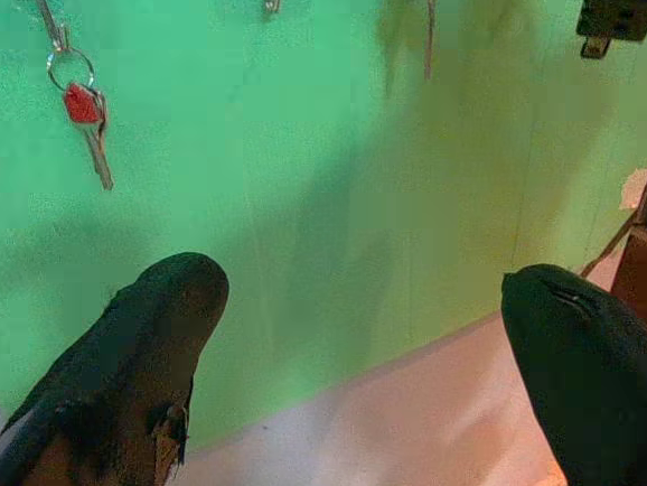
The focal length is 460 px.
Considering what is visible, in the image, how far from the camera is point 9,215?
8.56 inches

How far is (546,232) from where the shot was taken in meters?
0.435

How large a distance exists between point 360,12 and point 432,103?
7.9 centimetres

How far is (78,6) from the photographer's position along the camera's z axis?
7.56 inches

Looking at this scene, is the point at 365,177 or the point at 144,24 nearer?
the point at 144,24

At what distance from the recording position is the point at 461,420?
0.538 m

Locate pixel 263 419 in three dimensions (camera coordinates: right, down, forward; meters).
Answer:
(-0.049, 0.143, 0.369)

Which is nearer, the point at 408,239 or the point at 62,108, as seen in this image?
the point at 62,108

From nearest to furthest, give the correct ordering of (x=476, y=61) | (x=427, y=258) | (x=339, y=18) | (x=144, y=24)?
(x=144, y=24)
(x=339, y=18)
(x=476, y=61)
(x=427, y=258)

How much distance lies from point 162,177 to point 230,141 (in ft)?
0.134

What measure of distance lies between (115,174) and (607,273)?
1.791ft

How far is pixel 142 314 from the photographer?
7.2 cm

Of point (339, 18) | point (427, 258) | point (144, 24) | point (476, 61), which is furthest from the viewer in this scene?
point (427, 258)

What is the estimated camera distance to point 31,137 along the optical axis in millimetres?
207

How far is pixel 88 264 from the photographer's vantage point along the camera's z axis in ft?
0.806

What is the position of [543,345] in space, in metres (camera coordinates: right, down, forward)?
(0.039, 0.018, 0.082)

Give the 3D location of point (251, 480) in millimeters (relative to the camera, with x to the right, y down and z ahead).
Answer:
(-64, 211, 402)

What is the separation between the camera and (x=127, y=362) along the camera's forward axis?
0.208ft

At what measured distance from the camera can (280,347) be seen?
33.9cm

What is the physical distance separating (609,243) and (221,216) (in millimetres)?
450

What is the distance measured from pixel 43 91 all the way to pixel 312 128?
0.448 feet

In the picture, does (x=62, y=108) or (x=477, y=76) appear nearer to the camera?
(x=62, y=108)

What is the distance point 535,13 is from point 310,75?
0.168 meters
